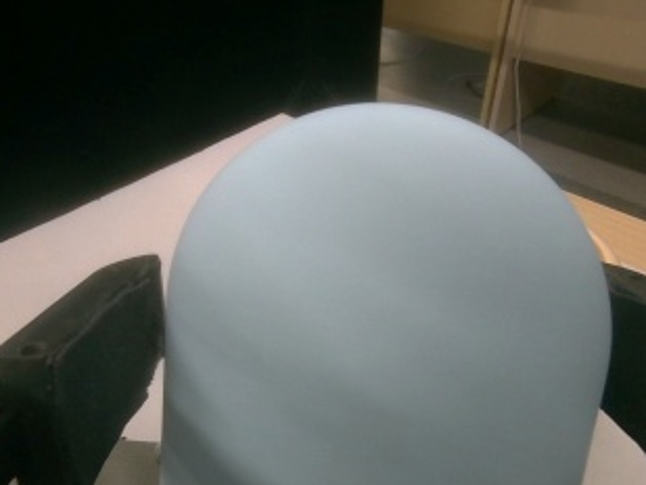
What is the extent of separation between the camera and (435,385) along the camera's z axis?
0.069 meters

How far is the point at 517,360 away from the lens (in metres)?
0.071

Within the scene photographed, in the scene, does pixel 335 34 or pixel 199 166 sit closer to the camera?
pixel 199 166

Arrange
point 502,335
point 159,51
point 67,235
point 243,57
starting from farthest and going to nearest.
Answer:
point 243,57
point 159,51
point 67,235
point 502,335

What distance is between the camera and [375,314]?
0.228ft

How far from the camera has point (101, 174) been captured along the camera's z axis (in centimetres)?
111.8

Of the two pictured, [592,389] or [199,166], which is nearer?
[592,389]

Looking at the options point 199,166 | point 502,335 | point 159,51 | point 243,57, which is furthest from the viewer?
point 243,57

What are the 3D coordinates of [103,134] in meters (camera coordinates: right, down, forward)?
(-0.526, -0.258, 1.082)

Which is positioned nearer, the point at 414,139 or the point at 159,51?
the point at 414,139

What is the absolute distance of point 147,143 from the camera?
1.183m

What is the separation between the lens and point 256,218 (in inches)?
2.95

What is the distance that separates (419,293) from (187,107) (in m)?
1.283

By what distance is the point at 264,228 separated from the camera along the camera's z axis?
0.074m

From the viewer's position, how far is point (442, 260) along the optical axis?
0.072m

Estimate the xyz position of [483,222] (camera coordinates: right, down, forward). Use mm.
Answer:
(26, -3, 73)

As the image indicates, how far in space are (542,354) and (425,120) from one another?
4.3 cm

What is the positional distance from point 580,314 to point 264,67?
1437 millimetres

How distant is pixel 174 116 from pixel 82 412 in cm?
126.2

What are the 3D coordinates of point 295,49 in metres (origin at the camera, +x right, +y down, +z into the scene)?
(-0.088, -0.625, 1.466)

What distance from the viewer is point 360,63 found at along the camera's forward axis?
1376mm

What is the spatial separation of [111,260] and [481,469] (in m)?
0.388
